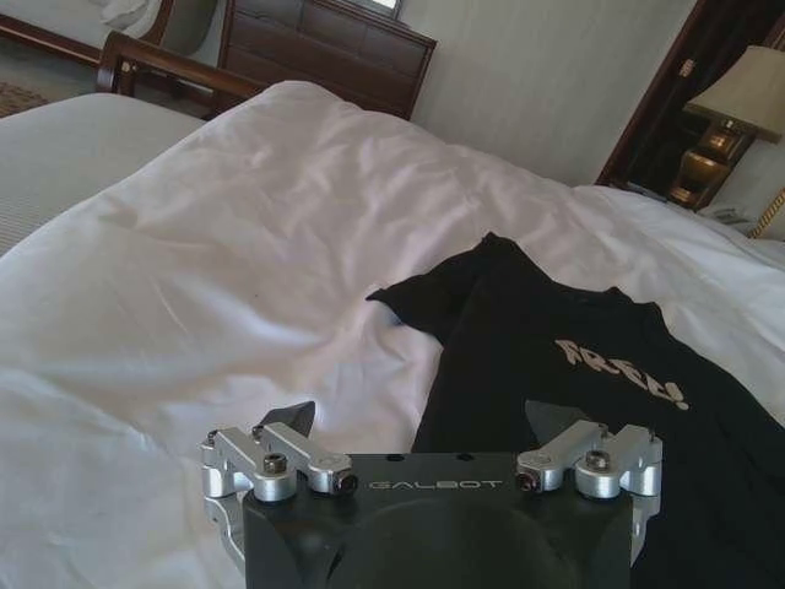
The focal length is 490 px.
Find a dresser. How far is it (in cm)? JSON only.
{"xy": [345, 48], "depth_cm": 267.5}
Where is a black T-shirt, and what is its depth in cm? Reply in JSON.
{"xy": [521, 336], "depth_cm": 52.4}
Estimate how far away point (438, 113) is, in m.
3.317
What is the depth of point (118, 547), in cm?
22.3
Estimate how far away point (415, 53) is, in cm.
270.8
